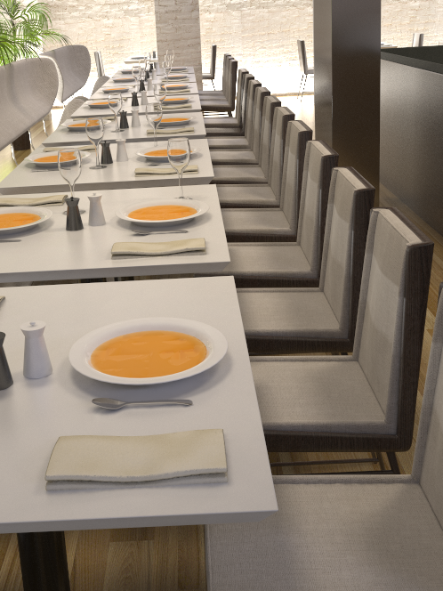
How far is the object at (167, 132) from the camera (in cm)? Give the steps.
Edge pixels: (146, 132), (194, 130)
Physical size ≈ 28.2 cm
Apparent size = √((194 − 146)² + (132 − 130)²) = 48 px
Focal length ≈ 790 px
Depth = focal length × physical size / apparent size = 790 × 28.2 / 48 = 464.1 cm
